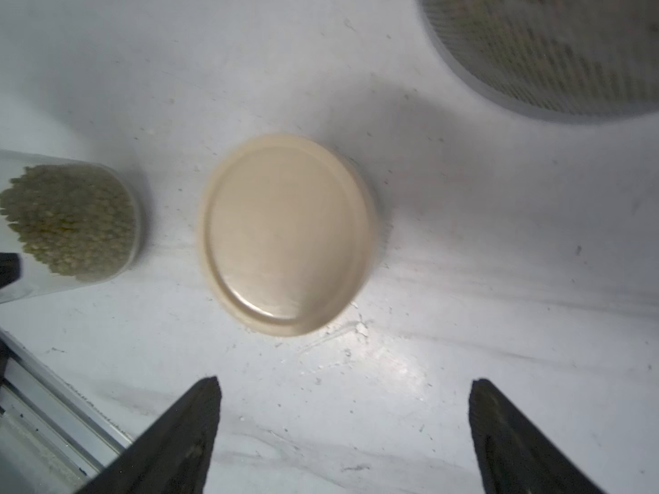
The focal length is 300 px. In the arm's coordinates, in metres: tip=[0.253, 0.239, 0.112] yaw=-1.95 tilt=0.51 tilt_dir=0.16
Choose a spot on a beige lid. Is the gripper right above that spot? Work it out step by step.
Beige lid: at (288, 220)
Where the gripper would land: (387, 306)
Gap right in the image ≈ -0.031 m
Gap up in the image ≈ 0.050 m
Image right, in the arm's axes = (cos(yaw), sin(yaw)) = (cos(-1.95), sin(-1.95)) = (-0.370, -0.929)
Image up, in the arm's axes = (-sin(yaw), cos(yaw)) = (0.929, -0.370)
Move = gap right * image right + gap up * image up = -0.031 * (-0.370, -0.929) + 0.050 * (0.929, -0.370) = (0.058, 0.010) m
Goal = tip + move = (0.253, 0.239) + (0.058, 0.010) = (0.311, 0.249) m
Length of the move = sqrt(0.058^2 + 0.010^2) = 0.059 m
Lined up (within 0.02 m)? 0.059 >= 0.02, so no
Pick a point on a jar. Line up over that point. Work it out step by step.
Jar: at (47, 209)
Where the gripper would land: (387, 306)
Gap right in the image ≈ -0.181 m
Gap up in the image ≈ 0.054 m
Image right, in the arm's axes = (cos(yaw), sin(yaw)) = (cos(-1.95), sin(-1.95)) = (-0.370, -0.929)
Image up, in the arm's axes = (-sin(yaw), cos(yaw)) = (0.929, -0.370)
Move = gap right * image right + gap up * image up = -0.181 * (-0.370, -0.929) + 0.054 * (0.929, -0.370) = (0.117, 0.148) m
Goal = tip + move = (0.253, 0.239) + (0.117, 0.148) = (0.370, 0.387) m
Length of the move = sqrt(0.117^2 + 0.148^2) = 0.189 m
Lined up to begin with (within 0.02 m)? 0.189 >= 0.02, so no
